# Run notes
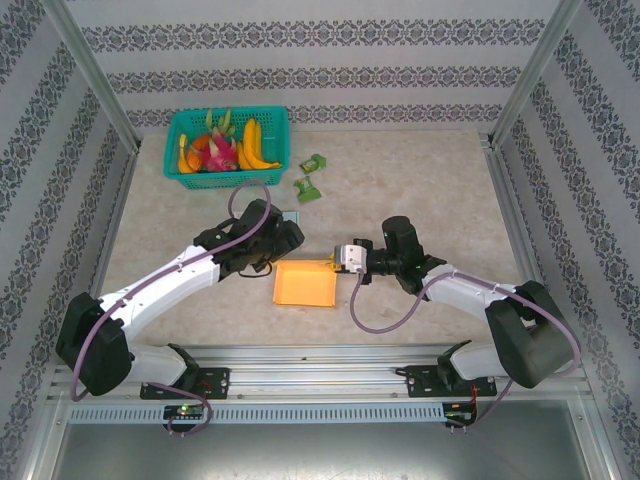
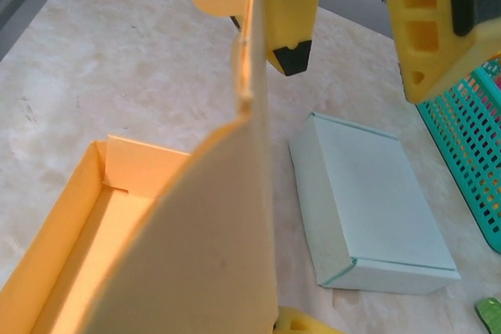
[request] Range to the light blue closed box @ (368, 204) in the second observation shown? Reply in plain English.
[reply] It's 26.6 cm away.
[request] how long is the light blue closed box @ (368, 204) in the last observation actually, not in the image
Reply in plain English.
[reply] I'd guess 16.7 cm.
